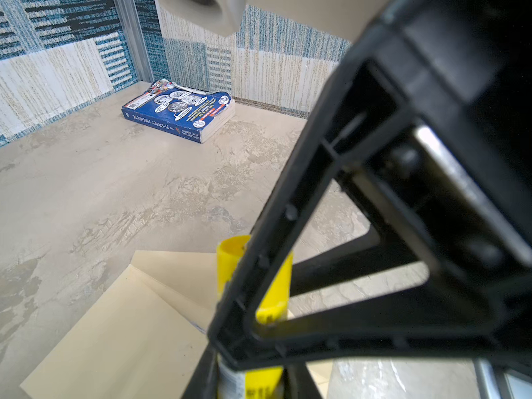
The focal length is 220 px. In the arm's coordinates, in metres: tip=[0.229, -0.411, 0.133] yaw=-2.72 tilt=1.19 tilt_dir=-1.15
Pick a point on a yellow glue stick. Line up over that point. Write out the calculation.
Yellow glue stick: at (254, 384)
Spot straight below the gripper: (251, 364)
Offset right in the picture ≈ 0.002 m
Offset up in the picture ≈ -0.021 m
Picture right, in the arm's axes = (cos(yaw), sin(yaw)) = (cos(-2.72), sin(-2.72)) = (-0.912, -0.409)
Picture up, in the arm's axes = (-sin(yaw), cos(yaw)) = (0.409, -0.912)
Move = offset right × picture right + offset up × picture up = 0.002 × (-0.912, -0.409) + (-0.021) × (0.409, -0.912) = (-0.010, 0.018) m
Goal = tip + move = (0.229, -0.411) + (-0.010, 0.018) = (0.219, -0.393) m
Distance to move = √((-0.010)² + 0.018²) = 0.021 m
Lined up already (within 0.02 m)? 0.021 ≥ 0.02, so no
